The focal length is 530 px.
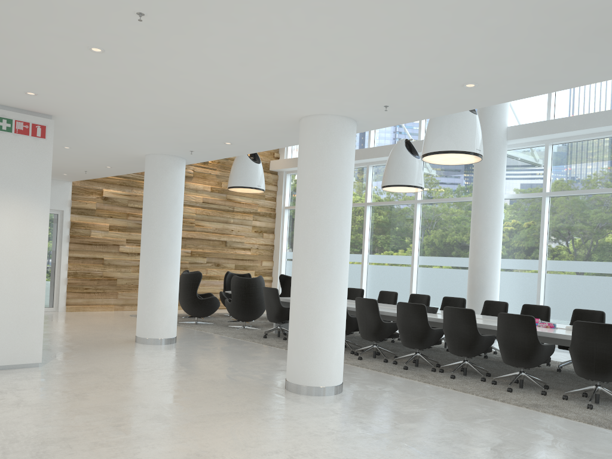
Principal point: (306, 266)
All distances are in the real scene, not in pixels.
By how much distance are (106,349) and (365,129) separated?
498 cm

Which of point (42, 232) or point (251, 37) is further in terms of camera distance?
point (42, 232)

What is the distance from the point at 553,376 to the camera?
7663mm

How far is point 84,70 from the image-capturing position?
4.85m

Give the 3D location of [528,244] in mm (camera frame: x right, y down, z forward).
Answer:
(4771, -460, 11358)

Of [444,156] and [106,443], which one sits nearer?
[106,443]

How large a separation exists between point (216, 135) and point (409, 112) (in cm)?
277

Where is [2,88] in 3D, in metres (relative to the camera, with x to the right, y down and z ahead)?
(-3.16, -1.85, 5.51)

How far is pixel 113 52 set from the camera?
437 cm

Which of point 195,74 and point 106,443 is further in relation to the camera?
point 195,74

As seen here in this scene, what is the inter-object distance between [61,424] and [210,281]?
10804mm

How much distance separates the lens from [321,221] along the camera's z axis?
582cm

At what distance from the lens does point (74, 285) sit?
12.7 metres

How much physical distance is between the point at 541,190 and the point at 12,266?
9916mm

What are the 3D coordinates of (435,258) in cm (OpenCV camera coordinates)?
(319, -19, 1300)

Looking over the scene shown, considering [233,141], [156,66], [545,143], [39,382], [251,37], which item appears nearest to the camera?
[251,37]

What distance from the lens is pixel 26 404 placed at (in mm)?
4933

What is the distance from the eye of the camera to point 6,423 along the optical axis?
4.36 metres

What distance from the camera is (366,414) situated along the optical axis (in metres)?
5.21

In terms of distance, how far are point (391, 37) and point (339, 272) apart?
107 inches

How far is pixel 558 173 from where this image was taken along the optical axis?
10.9 meters

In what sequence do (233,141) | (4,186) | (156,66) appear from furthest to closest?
(233,141) > (4,186) > (156,66)

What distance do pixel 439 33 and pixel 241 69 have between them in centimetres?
174
